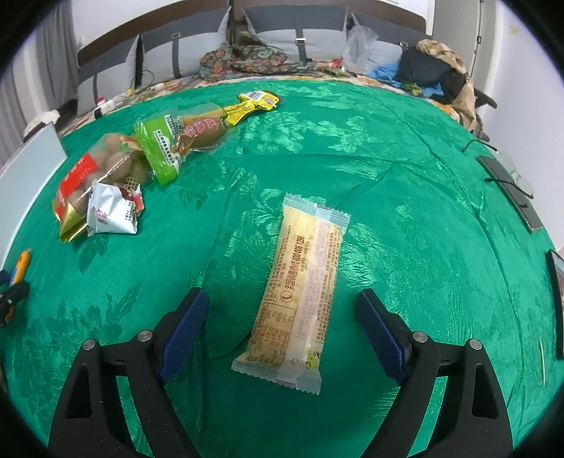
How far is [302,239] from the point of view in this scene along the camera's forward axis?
122 millimetres

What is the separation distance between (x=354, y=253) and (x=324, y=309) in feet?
0.163

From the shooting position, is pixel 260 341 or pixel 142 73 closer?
pixel 260 341

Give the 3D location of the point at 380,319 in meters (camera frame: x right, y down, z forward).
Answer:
(0.045, 0.038, 0.083)

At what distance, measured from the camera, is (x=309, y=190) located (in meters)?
0.173

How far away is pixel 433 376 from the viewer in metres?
0.044

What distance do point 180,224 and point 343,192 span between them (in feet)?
0.434

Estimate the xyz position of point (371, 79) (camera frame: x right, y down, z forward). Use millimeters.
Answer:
(467, -773, 818)

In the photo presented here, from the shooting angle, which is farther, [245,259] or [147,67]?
[147,67]

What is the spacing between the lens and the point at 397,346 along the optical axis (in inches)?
2.52

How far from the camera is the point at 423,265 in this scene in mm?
129

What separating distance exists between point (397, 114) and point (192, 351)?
432 mm

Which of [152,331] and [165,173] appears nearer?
[152,331]

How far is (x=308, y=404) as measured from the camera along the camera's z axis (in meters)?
0.083

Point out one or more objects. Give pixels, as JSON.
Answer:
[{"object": "red-and-gold bag", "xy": [85, 180]}]

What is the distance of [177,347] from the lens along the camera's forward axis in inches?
2.71

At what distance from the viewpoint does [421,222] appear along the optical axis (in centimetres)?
15.2

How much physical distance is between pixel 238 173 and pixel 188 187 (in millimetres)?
48
